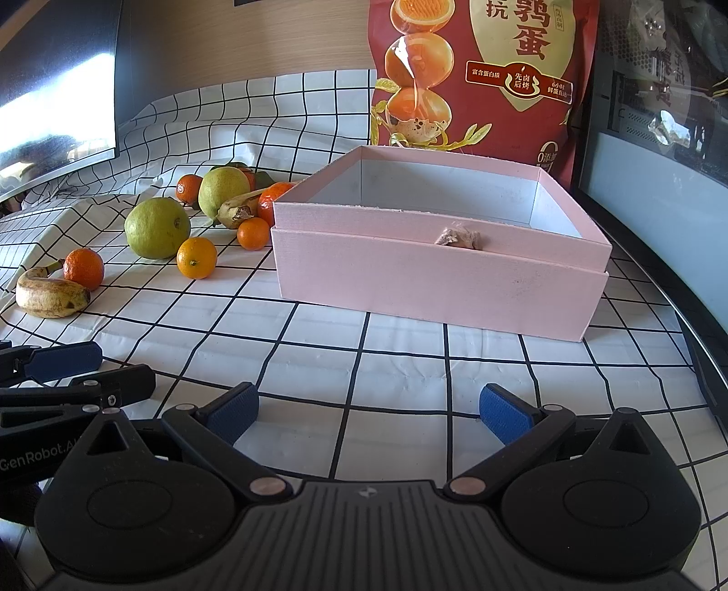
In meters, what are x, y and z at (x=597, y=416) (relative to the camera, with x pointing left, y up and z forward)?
(-0.119, -0.057, 0.140)

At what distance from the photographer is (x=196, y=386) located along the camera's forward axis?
16.1 cm

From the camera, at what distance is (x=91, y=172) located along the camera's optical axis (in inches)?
17.76

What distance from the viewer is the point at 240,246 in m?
0.290

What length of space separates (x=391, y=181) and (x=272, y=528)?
0.335 m

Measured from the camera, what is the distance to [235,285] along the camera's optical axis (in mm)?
239

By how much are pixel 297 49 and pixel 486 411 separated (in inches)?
19.84

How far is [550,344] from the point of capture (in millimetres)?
186

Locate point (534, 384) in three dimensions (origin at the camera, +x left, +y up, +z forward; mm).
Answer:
(-88, -41, 161)

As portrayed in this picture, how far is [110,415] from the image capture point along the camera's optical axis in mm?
66

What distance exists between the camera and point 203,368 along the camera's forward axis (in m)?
0.171

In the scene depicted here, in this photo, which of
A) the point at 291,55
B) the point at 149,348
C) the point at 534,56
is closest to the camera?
the point at 149,348

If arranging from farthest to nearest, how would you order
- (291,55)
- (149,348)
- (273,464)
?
(291,55)
(149,348)
(273,464)

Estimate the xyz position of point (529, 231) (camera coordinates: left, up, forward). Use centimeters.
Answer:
(-8.4, 3.9, 16.0)

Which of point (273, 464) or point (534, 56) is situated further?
point (534, 56)

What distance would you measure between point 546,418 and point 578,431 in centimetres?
1.0

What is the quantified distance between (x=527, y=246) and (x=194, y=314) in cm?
21.0

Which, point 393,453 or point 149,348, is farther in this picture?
point 149,348

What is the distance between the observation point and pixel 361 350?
185 millimetres

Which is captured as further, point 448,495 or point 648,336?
point 648,336

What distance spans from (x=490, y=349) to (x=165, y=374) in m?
0.185

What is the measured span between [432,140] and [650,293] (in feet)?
0.893

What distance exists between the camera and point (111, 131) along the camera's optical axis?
0.335 m
